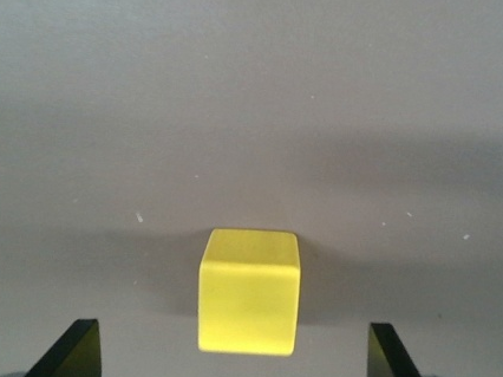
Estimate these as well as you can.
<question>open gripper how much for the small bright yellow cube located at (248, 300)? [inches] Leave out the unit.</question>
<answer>1.9</answer>
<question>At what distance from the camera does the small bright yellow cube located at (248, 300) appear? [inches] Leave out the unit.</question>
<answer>8.8</answer>
